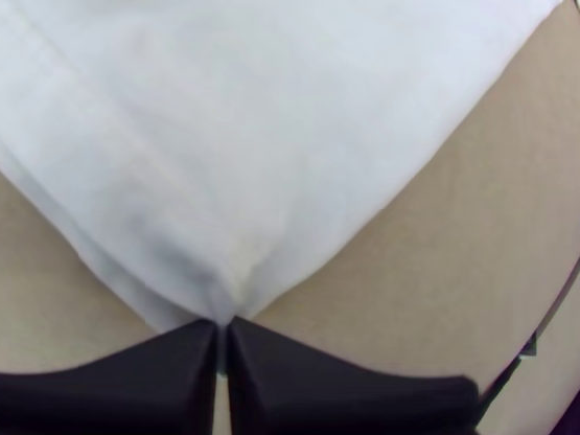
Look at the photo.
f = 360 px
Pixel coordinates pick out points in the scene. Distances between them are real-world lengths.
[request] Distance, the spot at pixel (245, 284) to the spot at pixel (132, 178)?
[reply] About 2.0in, straight-line.
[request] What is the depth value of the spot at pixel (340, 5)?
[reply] About 4.5in from the camera.
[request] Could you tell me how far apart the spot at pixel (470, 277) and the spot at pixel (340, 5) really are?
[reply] Roughly 5.7in in a straight line.
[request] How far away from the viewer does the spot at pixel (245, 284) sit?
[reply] Its depth is about 4.6in.
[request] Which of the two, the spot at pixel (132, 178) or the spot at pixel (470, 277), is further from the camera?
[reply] The spot at pixel (470, 277) is further away.
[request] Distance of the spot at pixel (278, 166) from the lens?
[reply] The spot at pixel (278, 166) sits about 4.5in away.
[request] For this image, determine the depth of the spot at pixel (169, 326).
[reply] I'd estimate 4.2in.
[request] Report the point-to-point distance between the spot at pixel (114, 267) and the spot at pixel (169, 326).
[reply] Approximately 1.0in.
